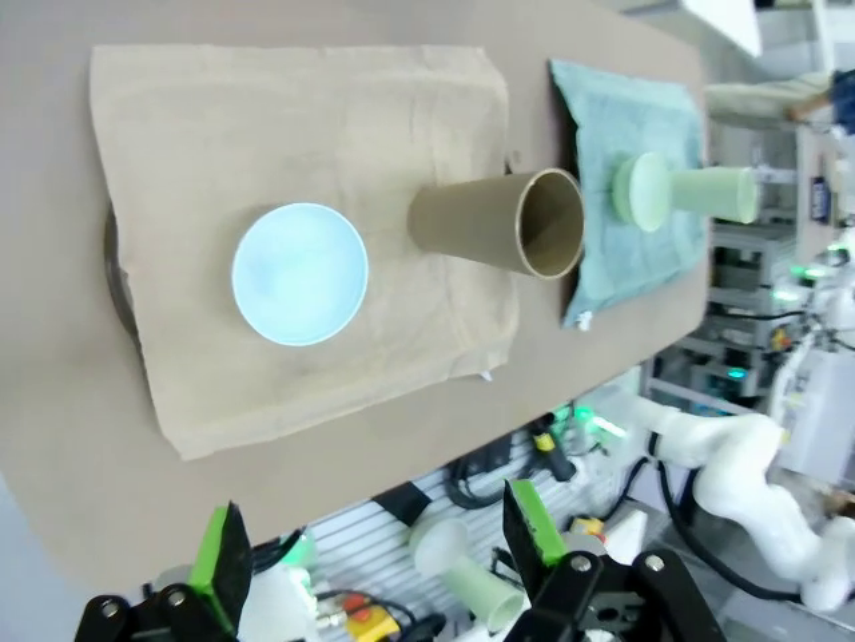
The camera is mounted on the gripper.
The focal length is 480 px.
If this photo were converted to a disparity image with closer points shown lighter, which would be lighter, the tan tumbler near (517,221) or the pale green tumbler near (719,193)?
the tan tumbler
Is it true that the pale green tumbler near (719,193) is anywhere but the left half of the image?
yes
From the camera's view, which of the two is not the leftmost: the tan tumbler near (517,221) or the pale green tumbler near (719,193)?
the pale green tumbler
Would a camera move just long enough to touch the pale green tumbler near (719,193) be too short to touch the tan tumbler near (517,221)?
no
